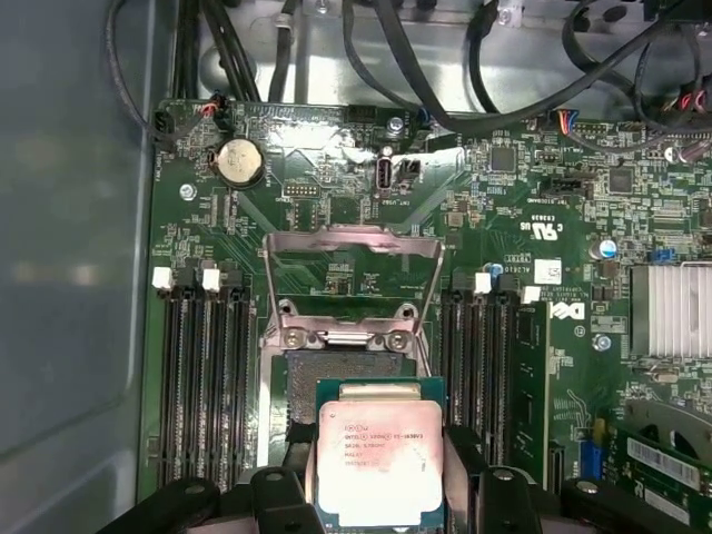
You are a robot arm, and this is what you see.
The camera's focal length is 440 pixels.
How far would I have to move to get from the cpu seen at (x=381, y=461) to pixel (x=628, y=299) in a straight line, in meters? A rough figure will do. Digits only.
0.14
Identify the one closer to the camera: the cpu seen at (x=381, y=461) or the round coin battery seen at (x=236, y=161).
cpu
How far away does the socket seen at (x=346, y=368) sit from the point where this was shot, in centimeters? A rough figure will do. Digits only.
20
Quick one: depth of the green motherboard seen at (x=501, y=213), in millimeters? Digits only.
209
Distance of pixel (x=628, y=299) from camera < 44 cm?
yes
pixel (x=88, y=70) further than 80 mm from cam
yes
